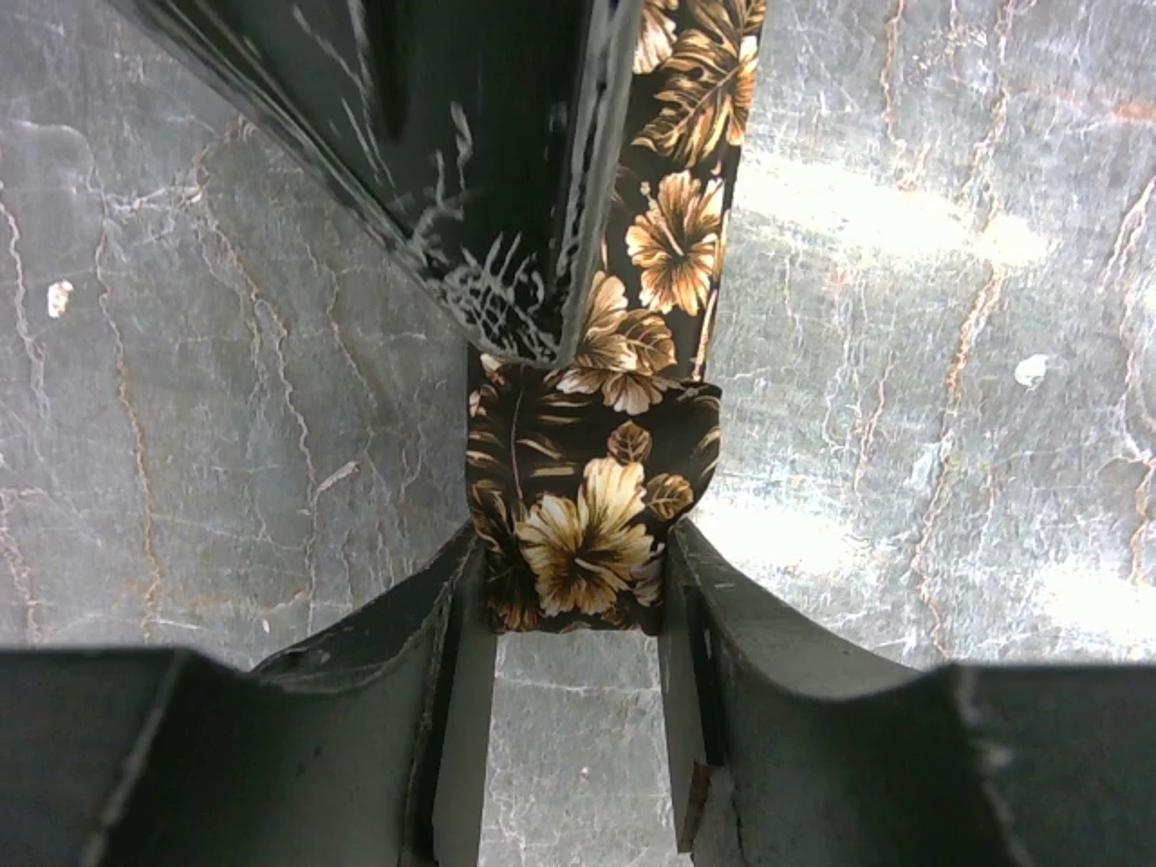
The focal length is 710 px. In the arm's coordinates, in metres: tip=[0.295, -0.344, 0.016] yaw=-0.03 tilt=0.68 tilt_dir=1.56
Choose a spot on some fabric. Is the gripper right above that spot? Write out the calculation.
Fabric: at (591, 456)
Going straight down, the gripper lands at: (580, 524)
Gap right in the image ≈ 0.003 m
Gap up in the image ≈ 0.020 m
Image right, in the arm's axes = (cos(yaw), sin(yaw)) = (cos(-0.03), sin(-0.03)) = (1.000, -0.030)
Image up, in the arm's axes = (-sin(yaw), cos(yaw)) = (0.030, 1.000)
Move = gap right × image right + gap up × image up = 0.003 × (1.000, -0.030) + 0.020 × (0.030, 1.000) = (0.004, 0.020) m
New position = tip + move = (0.295, -0.344) + (0.004, 0.020) = (0.299, -0.324) m
Length of the move = √(0.004² + 0.020²) = 0.02040 m
Lined up (within 0.02 m)? 0.02040 ≥ 0.02, so no
